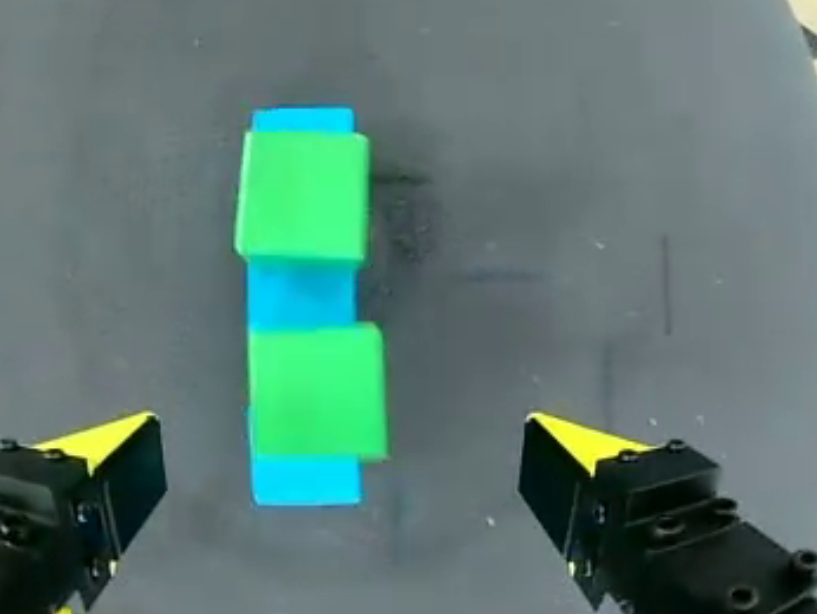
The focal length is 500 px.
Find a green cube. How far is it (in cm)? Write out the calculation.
Position in the image: (315, 381)
Endpoints: (251, 397), (383, 391)
Size in pixels = √((383 − 251)² + (397 − 391)²) = 132 px
Real size ≈ 2.9 cm
Distance = focal length × real size ÷ size in pixels = 500 × 2.9 ÷ 132 = 11.0 cm
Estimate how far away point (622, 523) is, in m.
0.060
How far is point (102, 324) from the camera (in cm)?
16.2
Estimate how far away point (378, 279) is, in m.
0.171
